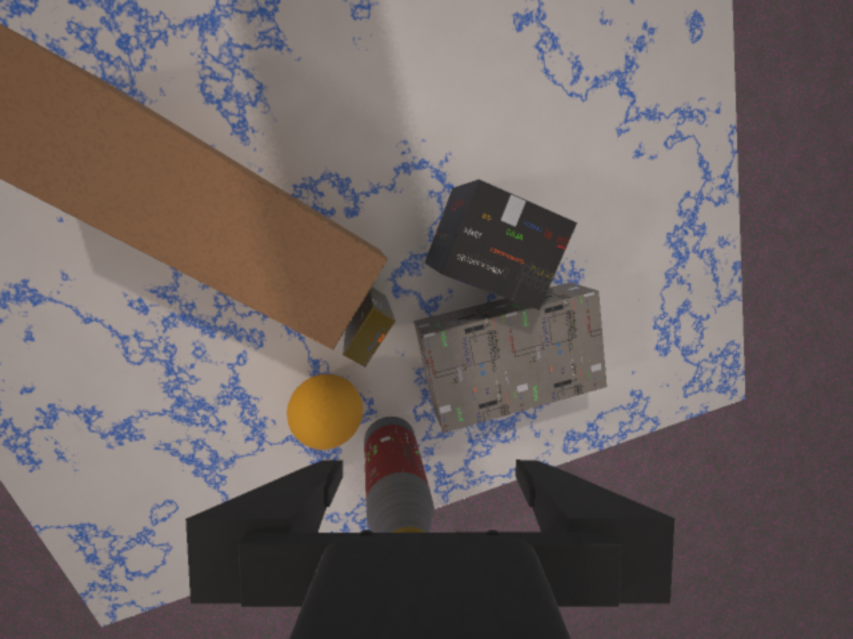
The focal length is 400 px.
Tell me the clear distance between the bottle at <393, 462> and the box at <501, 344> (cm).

2.5 cm

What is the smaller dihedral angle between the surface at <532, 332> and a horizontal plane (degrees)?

0°

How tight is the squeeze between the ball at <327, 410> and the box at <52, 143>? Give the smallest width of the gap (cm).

3.8 cm

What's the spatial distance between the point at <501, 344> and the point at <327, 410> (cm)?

13.6 cm

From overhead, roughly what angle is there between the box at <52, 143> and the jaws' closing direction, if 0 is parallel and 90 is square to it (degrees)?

33°

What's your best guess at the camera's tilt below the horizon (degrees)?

73°

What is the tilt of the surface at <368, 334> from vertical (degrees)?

89°

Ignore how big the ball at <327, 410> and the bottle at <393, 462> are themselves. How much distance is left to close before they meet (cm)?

1.8 cm

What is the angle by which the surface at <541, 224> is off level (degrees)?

0°

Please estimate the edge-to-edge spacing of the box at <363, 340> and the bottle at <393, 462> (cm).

8.0 cm

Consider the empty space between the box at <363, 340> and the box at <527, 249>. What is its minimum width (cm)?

4.0 cm

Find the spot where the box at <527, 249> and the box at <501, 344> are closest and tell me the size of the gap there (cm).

0.6 cm

